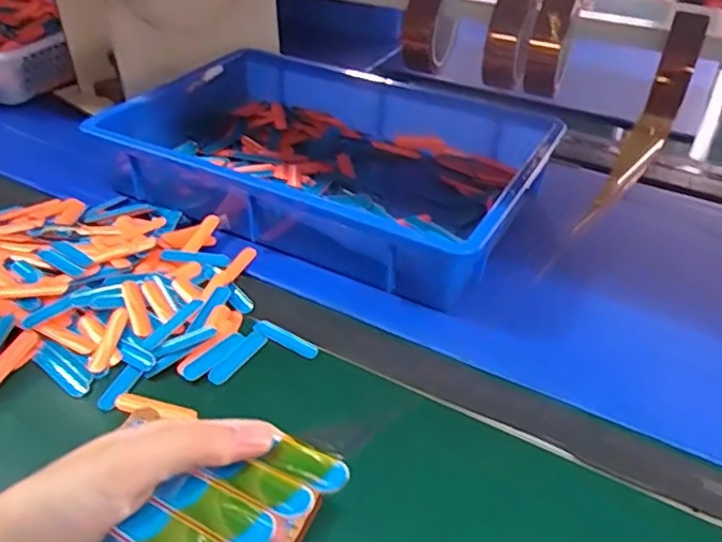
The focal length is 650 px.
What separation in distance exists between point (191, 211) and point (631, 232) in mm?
458

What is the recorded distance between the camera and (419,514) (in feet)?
1.370

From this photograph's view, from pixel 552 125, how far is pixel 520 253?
0.541 ft

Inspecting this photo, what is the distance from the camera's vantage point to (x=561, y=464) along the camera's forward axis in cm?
43.7

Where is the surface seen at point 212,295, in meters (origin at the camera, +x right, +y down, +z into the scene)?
(-0.127, 0.021, 0.557)

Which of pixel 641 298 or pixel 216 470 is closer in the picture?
pixel 216 470

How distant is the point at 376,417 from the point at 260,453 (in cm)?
26.1

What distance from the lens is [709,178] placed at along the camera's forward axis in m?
0.774

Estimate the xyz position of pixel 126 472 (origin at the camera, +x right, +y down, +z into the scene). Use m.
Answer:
(-0.079, 0.068, 0.217)

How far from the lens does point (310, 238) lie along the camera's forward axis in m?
0.645

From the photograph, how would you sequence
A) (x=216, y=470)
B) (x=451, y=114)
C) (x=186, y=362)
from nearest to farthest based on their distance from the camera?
1. (x=216, y=470)
2. (x=186, y=362)
3. (x=451, y=114)

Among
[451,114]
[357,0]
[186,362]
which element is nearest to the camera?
[186,362]

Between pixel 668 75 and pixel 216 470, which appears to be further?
pixel 668 75

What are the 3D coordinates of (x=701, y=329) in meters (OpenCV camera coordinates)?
(0.297, 0.051, 0.571)

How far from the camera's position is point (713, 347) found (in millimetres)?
555

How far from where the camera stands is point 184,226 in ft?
2.082

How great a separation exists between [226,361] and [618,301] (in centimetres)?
35.4

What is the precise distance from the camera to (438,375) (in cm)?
51.2

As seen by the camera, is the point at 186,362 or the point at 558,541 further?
the point at 186,362

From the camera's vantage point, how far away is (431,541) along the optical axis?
15.95 inches

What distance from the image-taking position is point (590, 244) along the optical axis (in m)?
0.652

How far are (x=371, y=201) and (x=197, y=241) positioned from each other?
19.5 cm

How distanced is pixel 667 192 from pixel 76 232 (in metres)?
0.651
